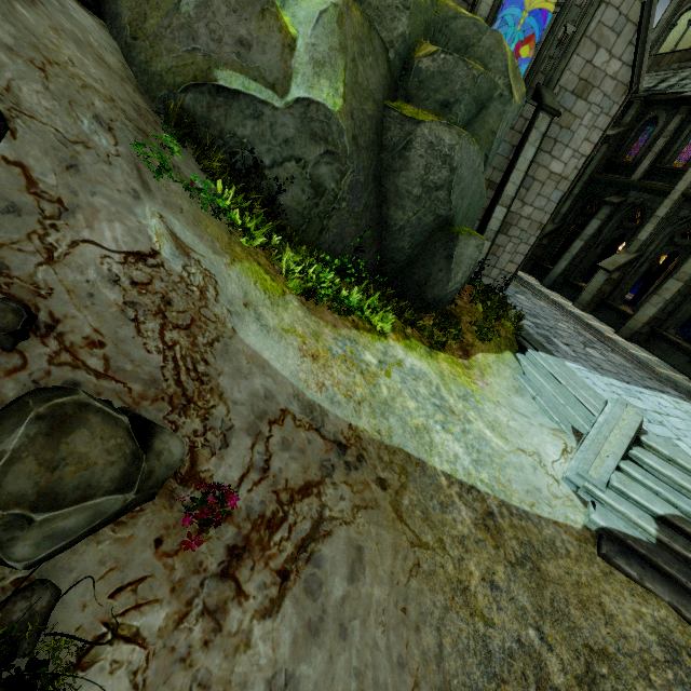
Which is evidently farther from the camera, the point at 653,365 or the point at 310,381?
the point at 653,365

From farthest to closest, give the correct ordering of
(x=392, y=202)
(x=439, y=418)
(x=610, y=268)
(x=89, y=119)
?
(x=610, y=268) → (x=392, y=202) → (x=439, y=418) → (x=89, y=119)

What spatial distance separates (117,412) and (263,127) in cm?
588

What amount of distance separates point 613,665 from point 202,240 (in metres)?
7.39

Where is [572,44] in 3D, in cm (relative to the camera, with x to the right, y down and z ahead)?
(696, -921, 1058)

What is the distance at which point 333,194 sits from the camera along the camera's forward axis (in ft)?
23.1

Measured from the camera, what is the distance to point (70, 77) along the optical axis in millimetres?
4020

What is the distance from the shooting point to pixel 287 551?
332cm

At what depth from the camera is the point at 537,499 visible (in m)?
5.82

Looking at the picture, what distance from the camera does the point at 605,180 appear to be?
16.7m

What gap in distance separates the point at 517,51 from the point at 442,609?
672 inches

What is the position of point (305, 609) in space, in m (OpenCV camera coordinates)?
(-0.37, 2.39, 3.12)

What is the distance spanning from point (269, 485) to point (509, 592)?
348cm

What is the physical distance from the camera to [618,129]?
16703 mm

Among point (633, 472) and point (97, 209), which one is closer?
point (97, 209)

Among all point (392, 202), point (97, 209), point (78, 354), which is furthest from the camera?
point (392, 202)

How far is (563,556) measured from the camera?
513 centimetres

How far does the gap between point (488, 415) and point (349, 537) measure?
4524mm

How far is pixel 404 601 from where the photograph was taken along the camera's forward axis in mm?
3760

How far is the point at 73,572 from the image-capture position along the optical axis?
7.75ft

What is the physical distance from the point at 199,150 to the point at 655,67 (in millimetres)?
23666

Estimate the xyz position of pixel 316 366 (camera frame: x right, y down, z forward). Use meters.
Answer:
(-0.42, 0.31, 5.04)

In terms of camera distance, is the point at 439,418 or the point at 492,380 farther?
the point at 492,380
